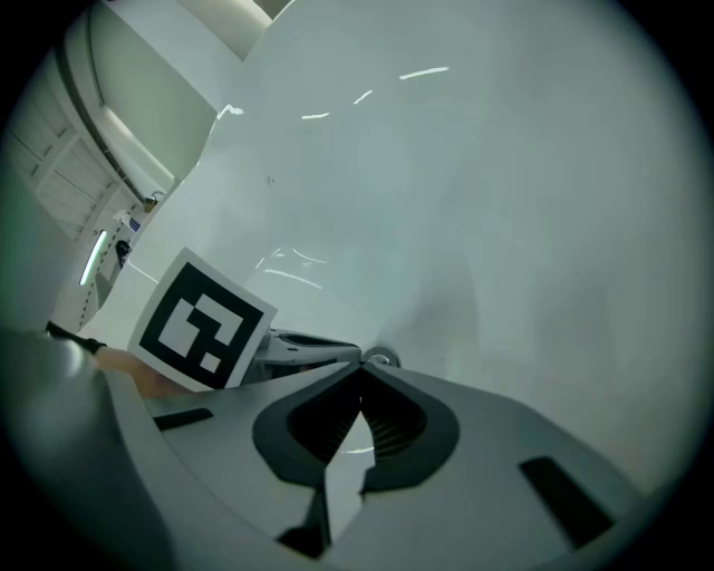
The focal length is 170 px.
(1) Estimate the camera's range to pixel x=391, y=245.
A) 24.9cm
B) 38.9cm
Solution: A
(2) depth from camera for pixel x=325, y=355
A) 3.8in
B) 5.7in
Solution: B
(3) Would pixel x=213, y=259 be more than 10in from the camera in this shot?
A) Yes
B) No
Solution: A
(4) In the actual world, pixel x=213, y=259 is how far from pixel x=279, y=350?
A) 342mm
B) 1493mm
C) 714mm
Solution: C
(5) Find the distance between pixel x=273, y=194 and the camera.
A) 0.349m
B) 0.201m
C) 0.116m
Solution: A
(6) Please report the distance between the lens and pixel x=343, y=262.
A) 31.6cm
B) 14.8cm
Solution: A
